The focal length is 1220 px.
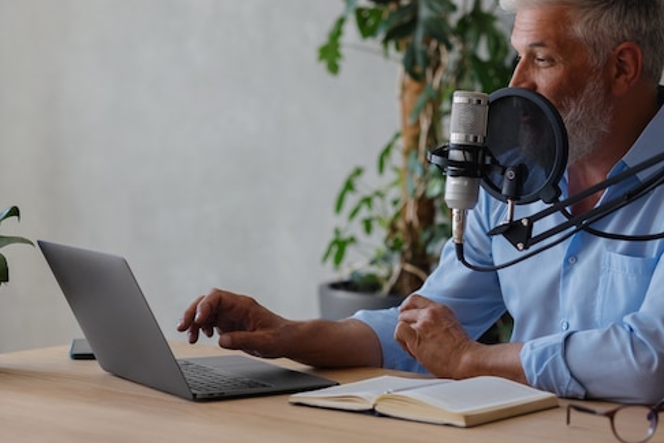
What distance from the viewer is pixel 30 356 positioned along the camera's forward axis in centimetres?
198

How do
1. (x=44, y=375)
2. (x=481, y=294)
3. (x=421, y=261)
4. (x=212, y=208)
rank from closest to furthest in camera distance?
(x=44, y=375), (x=481, y=294), (x=421, y=261), (x=212, y=208)

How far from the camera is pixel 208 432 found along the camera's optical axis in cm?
143

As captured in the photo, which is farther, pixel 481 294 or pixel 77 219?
pixel 77 219

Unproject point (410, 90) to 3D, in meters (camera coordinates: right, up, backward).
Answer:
(0.24, 0.40, -3.70)

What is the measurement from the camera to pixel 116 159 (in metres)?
4.54

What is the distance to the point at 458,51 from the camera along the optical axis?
366 cm

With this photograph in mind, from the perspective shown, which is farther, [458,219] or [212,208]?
[212,208]

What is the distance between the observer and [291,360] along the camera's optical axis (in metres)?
1.97

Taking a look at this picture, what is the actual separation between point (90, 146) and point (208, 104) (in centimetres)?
56

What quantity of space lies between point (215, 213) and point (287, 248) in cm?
32

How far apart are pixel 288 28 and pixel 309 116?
1.03 ft

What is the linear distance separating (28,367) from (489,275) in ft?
2.63

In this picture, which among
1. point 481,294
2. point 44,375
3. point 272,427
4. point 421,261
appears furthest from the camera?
point 421,261

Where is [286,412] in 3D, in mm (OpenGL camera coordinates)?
(-58, -243, -1561)

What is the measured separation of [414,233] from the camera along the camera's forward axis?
12.1 feet

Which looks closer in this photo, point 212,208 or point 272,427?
point 272,427

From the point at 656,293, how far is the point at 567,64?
0.43 metres

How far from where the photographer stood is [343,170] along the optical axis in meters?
4.08

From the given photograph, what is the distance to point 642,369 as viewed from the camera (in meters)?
1.66

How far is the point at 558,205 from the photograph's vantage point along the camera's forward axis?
1.50m

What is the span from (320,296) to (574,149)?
183 cm

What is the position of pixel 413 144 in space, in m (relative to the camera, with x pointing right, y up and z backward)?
(0.25, 0.23, -3.68)
